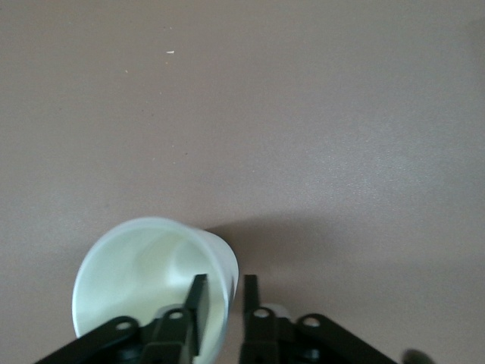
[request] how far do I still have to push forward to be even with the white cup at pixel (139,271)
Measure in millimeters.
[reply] 10 millimeters
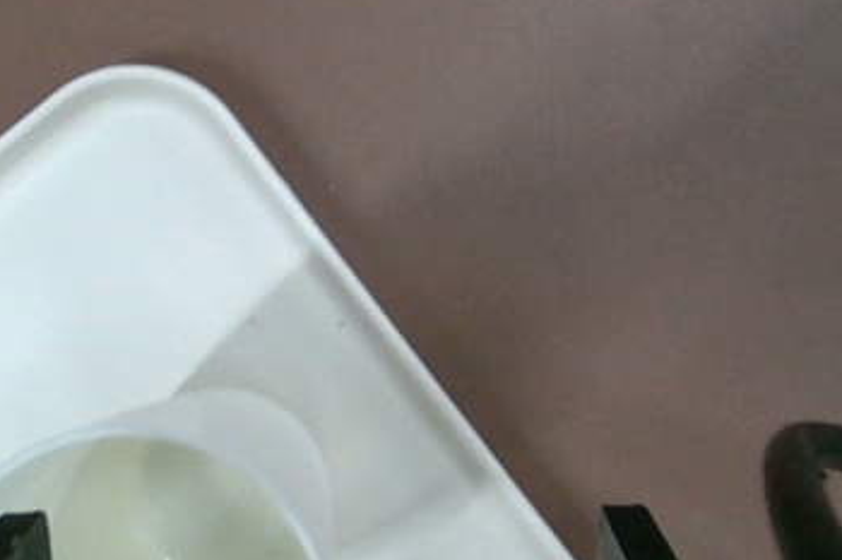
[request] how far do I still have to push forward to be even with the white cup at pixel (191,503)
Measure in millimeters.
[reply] 79 millimeters
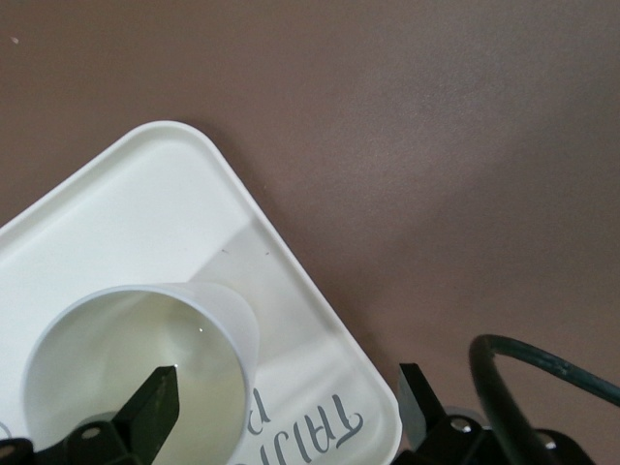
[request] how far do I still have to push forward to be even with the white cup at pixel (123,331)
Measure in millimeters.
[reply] 18 millimeters
